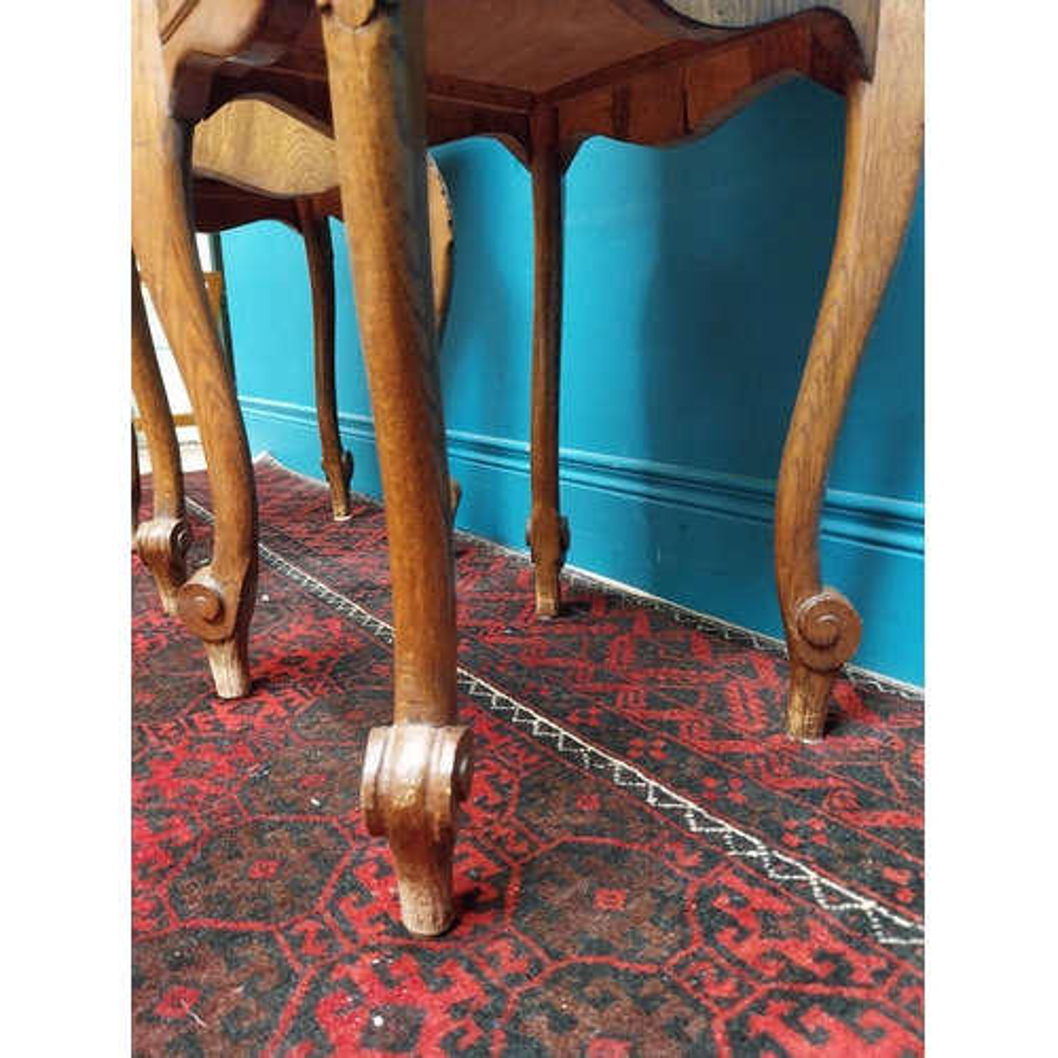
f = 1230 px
Give me the depth of the carved scroll foot at (420, 813). Measure in inches.
=> 21.8 inches
Compare the depth of the spot at (180, 807) and the spot at (403, 259). Which is farther?
=> the spot at (180, 807)
Where along the depth axis is the spot at (796, 485), counting from the camera in inches?
=> 27.0 inches
If I drew a straight line from the spot at (180, 807) to the carved scroll foot at (420, 813), how long would it be in inches?
=> 7.5 inches
Where along the depth axis is the spot at (777, 185), counting from the camera in inches?
=> 32.5 inches
